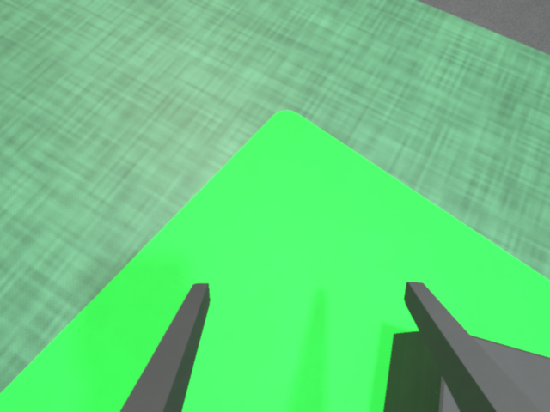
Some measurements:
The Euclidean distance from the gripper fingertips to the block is 3.0 in.
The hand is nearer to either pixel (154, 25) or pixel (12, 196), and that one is pixel (12, 196).
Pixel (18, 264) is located 7.5 in from the end effector's fingertips.
